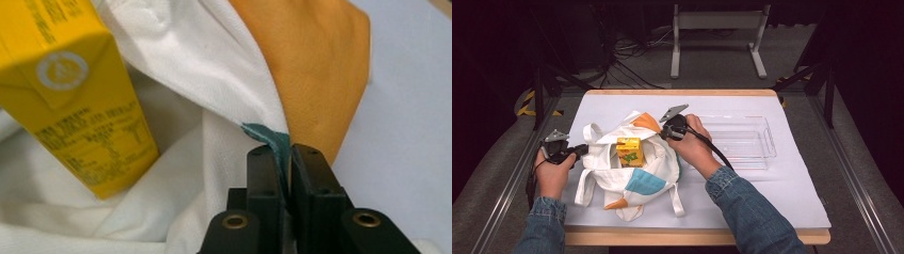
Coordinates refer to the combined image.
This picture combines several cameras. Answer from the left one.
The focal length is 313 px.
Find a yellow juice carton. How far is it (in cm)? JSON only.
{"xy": [44, 85], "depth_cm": 9.7}
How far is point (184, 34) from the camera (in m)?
0.10
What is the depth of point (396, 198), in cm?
19.7
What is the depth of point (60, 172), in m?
0.18
